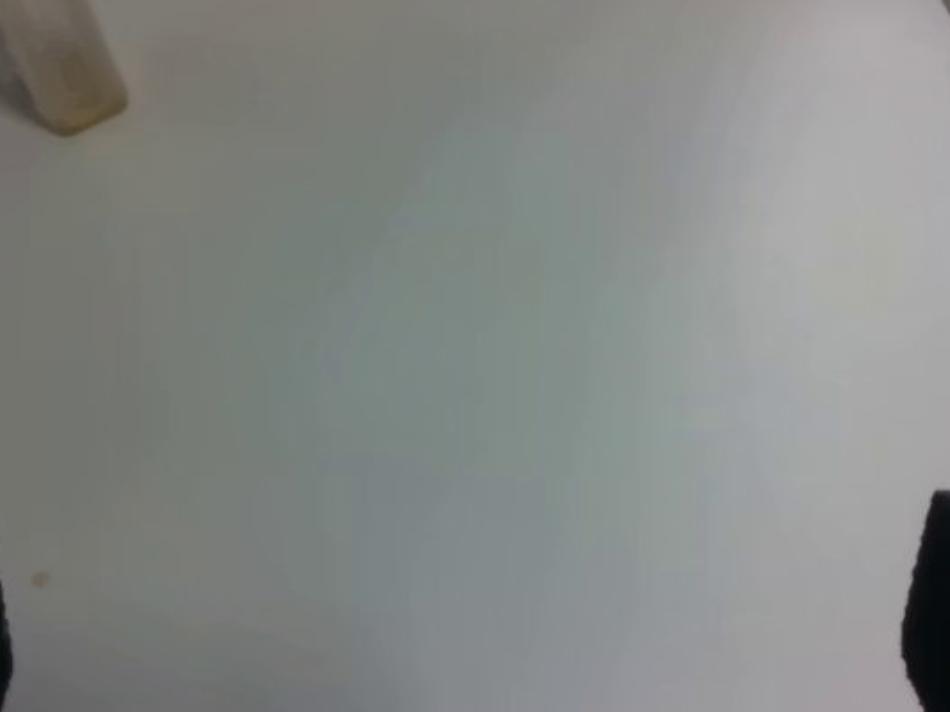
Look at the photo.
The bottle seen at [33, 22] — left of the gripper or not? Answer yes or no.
yes
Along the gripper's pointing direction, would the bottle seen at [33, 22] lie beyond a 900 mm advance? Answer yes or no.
no
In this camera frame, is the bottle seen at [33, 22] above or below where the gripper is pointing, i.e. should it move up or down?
up
